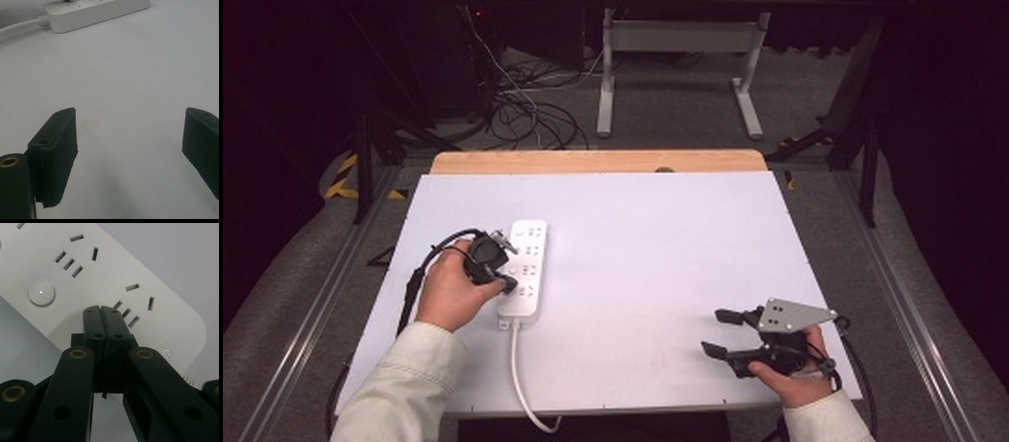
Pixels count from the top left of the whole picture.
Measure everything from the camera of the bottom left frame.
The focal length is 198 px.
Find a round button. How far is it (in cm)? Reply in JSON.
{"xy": [41, 293], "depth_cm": 10.8}
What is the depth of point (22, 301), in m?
0.109
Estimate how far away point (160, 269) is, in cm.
14.4
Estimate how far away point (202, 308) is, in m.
0.142
